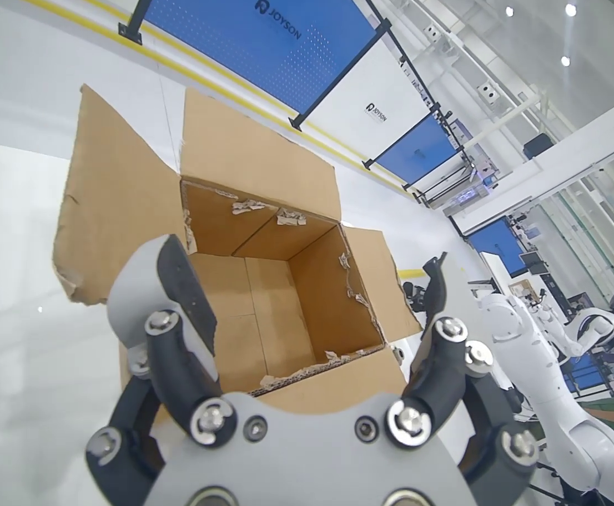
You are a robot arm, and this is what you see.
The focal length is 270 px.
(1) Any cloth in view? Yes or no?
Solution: no
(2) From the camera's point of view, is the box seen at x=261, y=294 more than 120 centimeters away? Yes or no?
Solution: no
